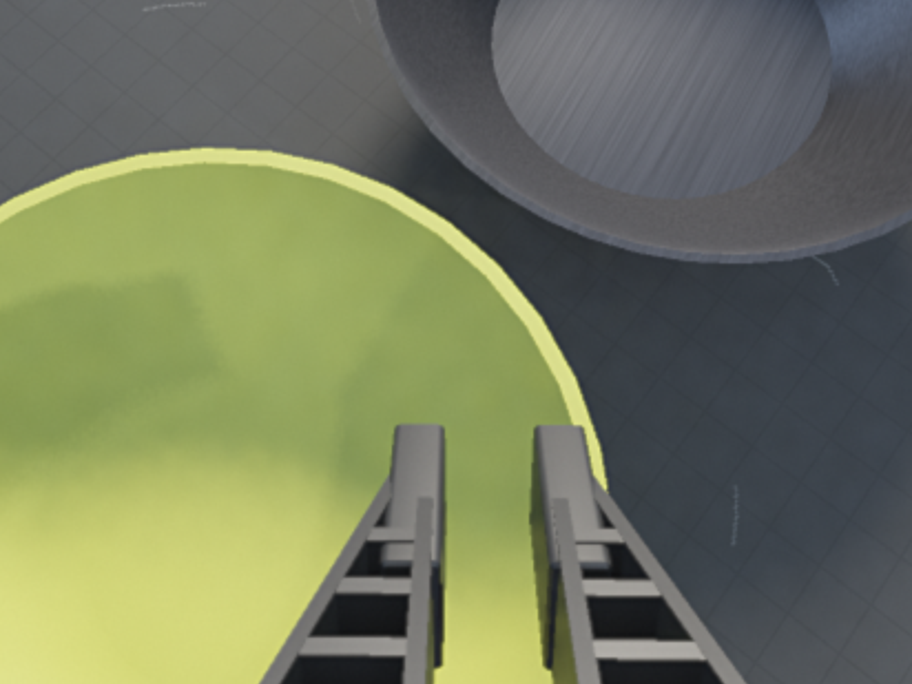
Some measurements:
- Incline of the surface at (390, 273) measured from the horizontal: 55°
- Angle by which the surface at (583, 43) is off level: 0°
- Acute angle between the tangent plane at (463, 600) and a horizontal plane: 37°
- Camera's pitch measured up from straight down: 16°
